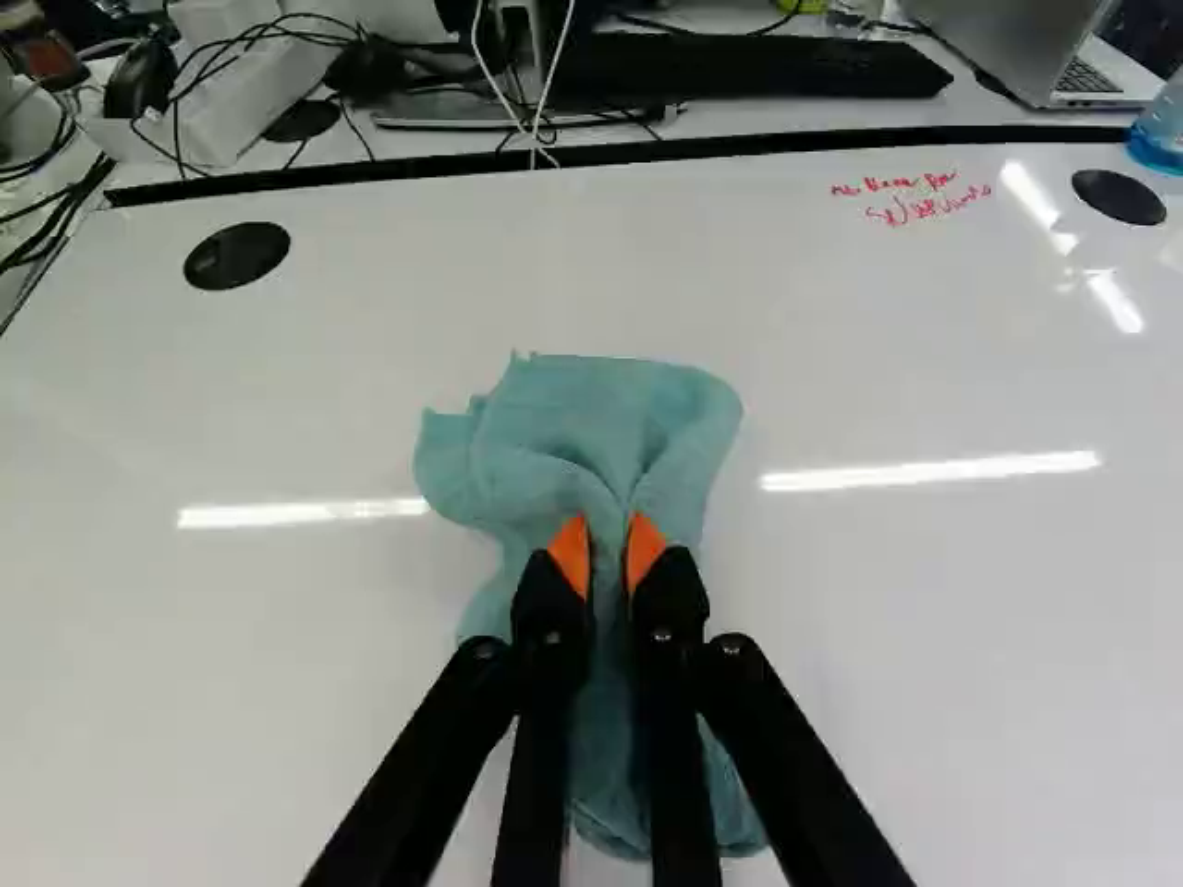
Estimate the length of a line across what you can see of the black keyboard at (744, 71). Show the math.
Physical span ≈ 42.5 cm
Edge pixels: (559, 67), (951, 76)
Span in the image = √((951 - 559)² + (76 - 67)²) = 392 px
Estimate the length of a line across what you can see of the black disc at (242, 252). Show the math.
Physical span ≈ 9.2 cm
Edge pixels: (185, 276), (289, 234)
Span in the image = √((289 - 185)² + (276 - 234)²) = 112 px
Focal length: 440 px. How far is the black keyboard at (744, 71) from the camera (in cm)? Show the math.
Depth = focal length × physical span / span in the image = 440 × 42.5 / 392 = 47.7 cm
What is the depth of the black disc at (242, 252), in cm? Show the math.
Depth = focal length × physical span / span in the image = 440 × 9.2 / 112 = 36.1 cm
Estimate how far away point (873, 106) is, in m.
0.474
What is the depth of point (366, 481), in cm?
27.7
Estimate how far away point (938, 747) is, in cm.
20.4
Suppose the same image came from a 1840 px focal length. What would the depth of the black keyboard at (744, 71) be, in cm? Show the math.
Depth = focal length × physical span / span in the image = 1840 × 42.5 / 392 = 199.5 cm
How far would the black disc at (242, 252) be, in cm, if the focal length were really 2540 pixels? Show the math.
Depth = focal length × physical span / span in the image = 2540 × 9.2 / 112 = 208.6 cm
